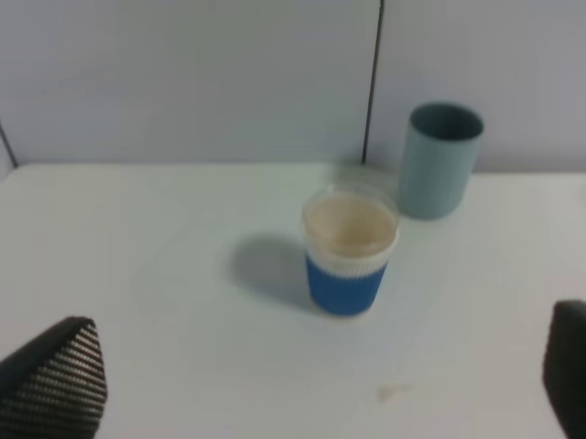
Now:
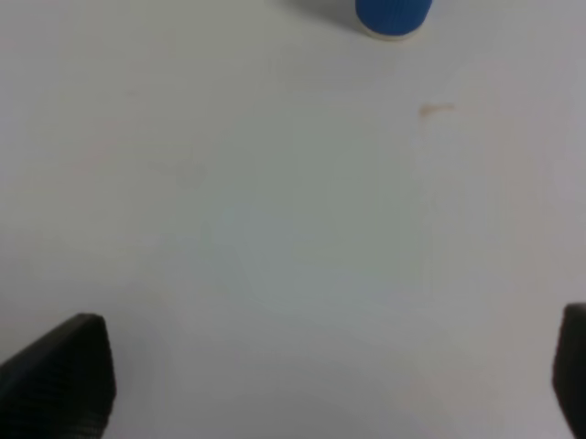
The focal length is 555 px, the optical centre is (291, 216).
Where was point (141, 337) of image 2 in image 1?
out of view
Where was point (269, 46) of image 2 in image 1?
[219, 351]
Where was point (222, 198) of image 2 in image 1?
out of view
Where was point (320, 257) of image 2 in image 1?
out of view
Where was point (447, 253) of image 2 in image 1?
out of view
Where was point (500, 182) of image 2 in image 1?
out of view
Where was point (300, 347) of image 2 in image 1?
out of view
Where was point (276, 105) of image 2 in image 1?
[225, 420]
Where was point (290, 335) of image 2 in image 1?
out of view
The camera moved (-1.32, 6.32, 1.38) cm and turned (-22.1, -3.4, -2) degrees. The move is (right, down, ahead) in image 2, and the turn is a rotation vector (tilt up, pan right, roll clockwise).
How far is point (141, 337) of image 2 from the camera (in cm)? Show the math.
Match in image 1: out of view, so can't triangulate
Estimated depth ≈ 31.1 cm
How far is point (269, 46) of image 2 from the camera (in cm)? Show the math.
Match in image 1: (219, 351)
Lens distortion: small
Without the rotation = (219, 351) rotated by (22.1, 3.4, 2) degrees = (253, 132)
Parallax in y = 132 - 46 = 86 px
Pixels from centre = 132 - 216 = -84 px
Depth = (focal length * move down - pixels from centre * move ahead) / parallax = (555 * 6.32 - (-84) * 1.38) / 86 = (3507.6 - (-115.92)) / 86 = 3623.52 / 86 = 42.1 cm
